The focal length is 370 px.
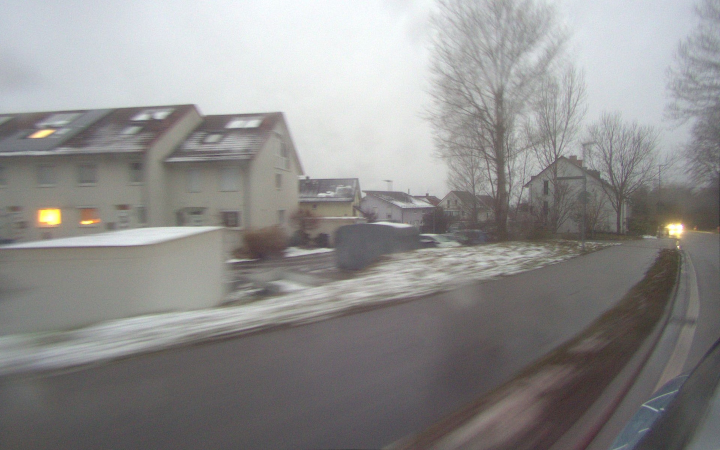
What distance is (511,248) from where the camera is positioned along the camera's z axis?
16367mm

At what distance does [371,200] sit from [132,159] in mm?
46590

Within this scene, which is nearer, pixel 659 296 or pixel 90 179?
pixel 659 296

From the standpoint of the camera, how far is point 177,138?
26897 mm

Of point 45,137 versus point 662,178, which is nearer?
point 45,137

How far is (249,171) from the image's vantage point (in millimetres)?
25074

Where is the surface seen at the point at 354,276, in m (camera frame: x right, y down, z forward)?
(-0.02, 1.23, 8.49)

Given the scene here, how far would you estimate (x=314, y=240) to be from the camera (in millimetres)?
30107

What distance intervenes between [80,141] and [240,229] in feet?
41.5

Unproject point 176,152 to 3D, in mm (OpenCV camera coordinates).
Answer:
(-12412, -4553, 25771)

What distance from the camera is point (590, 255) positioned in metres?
14.9

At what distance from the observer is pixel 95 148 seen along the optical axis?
2382 cm

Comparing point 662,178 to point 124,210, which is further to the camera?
point 662,178

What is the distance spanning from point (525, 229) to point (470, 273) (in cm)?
1495

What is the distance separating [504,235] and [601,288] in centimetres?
1539

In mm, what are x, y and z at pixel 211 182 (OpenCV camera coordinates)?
(-9873, -2504, 25515)

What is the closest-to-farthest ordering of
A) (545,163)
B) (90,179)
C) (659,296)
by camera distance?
(659,296)
(90,179)
(545,163)

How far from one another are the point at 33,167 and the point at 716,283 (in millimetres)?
34870

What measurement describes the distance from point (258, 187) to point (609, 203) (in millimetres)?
44582

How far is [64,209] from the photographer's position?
81.6ft

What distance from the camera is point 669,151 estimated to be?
37070 millimetres

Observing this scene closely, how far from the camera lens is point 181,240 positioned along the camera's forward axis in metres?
9.11

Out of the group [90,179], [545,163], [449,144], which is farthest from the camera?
[545,163]
